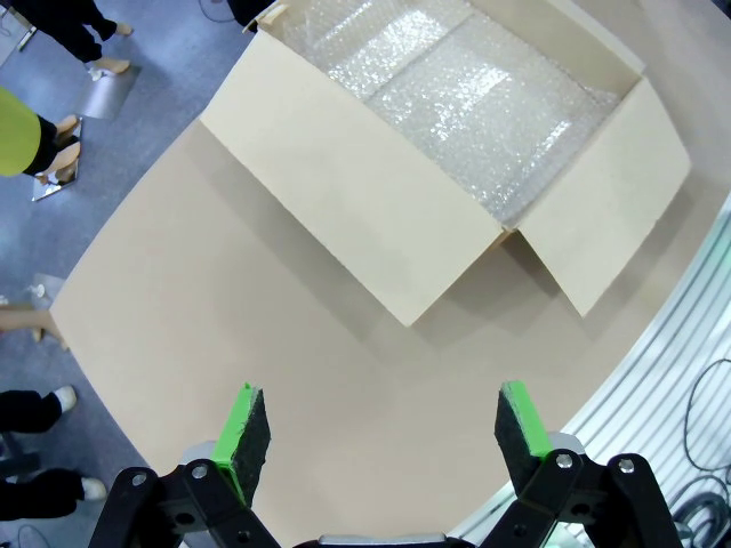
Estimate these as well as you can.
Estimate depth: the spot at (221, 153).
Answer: 0.488 meters.
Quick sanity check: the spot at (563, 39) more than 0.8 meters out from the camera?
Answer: Nope.
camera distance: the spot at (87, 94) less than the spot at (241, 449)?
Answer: Nope.
